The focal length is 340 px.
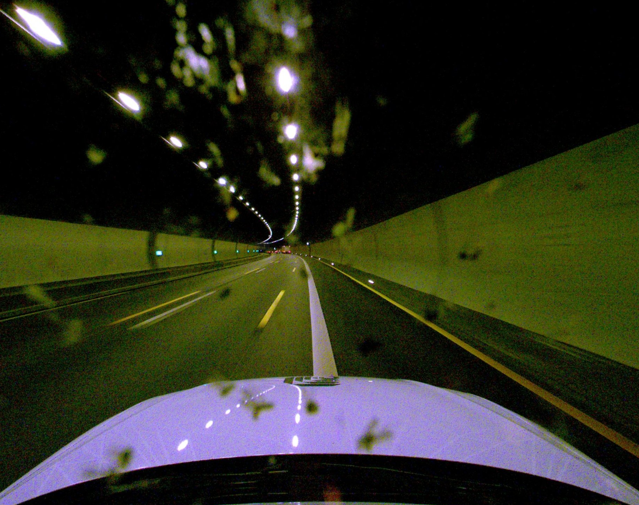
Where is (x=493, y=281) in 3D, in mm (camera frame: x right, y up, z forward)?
(3927, -637, 7865)

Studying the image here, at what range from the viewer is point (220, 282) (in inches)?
657

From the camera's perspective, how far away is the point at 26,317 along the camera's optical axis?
26.0 feet

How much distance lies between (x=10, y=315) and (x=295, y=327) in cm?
695

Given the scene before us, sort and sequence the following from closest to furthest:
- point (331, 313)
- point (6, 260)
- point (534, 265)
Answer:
point (534, 265)
point (331, 313)
point (6, 260)

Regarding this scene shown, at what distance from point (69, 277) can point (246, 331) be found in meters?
15.7

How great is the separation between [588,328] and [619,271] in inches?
36.6

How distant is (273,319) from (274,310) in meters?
1.03

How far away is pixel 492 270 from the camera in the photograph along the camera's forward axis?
7.98 m

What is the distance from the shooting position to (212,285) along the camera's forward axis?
15.3m

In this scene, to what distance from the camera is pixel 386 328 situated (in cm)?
674

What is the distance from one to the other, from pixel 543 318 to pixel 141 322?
7.87m

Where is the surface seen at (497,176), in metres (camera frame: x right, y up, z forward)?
(3.72, 1.57, 7.23)

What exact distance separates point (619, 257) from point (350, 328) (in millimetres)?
4239

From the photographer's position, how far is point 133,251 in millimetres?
24234

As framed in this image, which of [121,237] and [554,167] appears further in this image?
[121,237]

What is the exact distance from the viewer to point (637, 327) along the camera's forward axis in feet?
14.6

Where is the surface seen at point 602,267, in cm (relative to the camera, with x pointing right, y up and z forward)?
(408, -21, 507)

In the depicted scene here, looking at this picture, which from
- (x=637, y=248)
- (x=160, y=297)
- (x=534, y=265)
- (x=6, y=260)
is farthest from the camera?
(x=6, y=260)

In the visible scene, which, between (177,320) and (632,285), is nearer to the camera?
(632,285)

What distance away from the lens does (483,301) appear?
26.7 ft

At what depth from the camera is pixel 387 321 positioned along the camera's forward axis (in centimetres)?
746

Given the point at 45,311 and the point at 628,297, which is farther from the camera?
the point at 45,311
